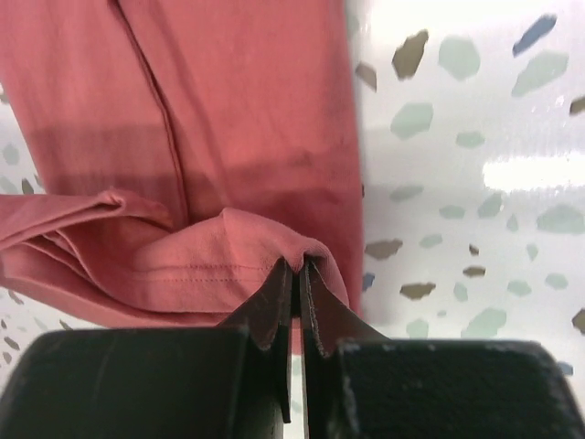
Q: What distance is point (300, 42) from the camera at? Roughly is fine.
A: 0.16 m
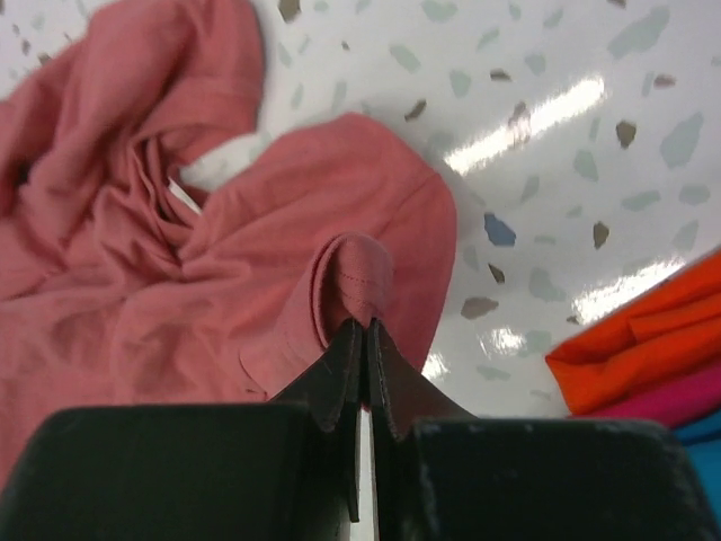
Q: What distance is point (20, 52) from the camera at? Roughly is fine.
A: 0.32 m
